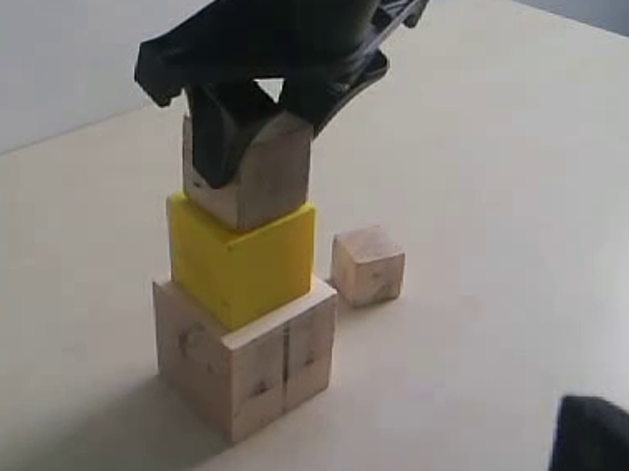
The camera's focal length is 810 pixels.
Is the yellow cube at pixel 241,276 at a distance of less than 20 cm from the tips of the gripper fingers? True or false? false
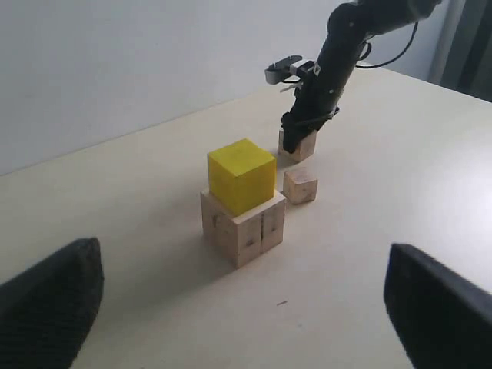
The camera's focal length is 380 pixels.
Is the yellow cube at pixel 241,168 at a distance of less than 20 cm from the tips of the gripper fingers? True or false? false
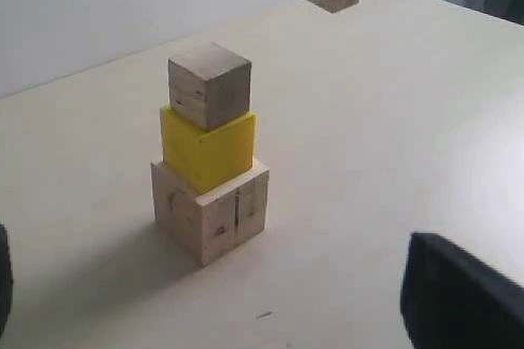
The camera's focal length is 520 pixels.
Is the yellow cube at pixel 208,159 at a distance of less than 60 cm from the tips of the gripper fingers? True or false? true
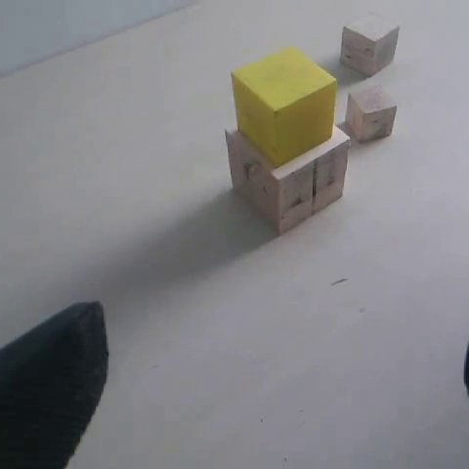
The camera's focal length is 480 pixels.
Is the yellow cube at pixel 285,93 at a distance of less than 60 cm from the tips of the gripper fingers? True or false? true
